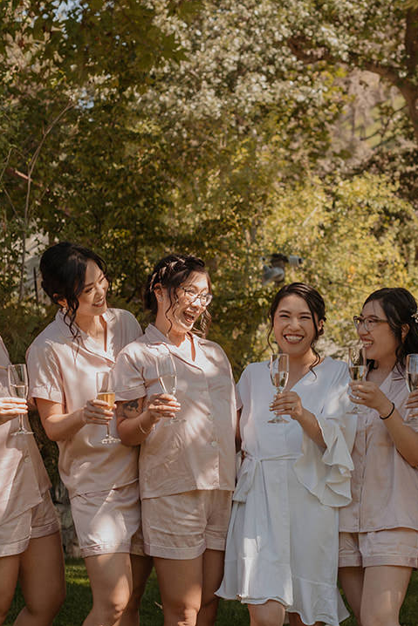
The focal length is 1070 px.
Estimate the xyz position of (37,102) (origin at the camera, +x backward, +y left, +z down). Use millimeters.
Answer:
(-11759, 1848, -2276)

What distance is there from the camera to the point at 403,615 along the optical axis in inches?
262

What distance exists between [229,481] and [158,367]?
0.59 metres

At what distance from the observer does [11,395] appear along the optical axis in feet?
13.8

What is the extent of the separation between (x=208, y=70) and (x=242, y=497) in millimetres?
15195

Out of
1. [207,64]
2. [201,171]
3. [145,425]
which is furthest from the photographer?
[207,64]

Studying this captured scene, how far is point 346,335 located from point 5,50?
8227mm

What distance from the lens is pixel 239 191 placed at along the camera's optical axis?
14.0m

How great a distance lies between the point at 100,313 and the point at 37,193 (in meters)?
7.00

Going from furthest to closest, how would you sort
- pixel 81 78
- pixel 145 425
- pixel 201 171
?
pixel 201 171
pixel 81 78
pixel 145 425

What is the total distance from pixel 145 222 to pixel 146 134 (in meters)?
1.21

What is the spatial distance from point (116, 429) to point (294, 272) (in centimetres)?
1185

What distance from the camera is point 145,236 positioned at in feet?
39.4

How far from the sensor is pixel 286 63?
1938 centimetres

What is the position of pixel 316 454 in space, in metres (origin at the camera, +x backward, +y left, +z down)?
(-4.45, -0.45, 0.59)

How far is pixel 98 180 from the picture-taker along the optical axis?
11.9m

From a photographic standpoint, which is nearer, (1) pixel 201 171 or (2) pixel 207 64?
(1) pixel 201 171

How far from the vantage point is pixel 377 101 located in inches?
1145

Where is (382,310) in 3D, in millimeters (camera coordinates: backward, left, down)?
(-4536, -742, -9)

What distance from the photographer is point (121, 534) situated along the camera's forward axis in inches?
177

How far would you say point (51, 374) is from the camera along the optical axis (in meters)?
4.54

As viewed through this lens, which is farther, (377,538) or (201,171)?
(201,171)

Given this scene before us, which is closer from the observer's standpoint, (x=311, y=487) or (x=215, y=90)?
(x=311, y=487)
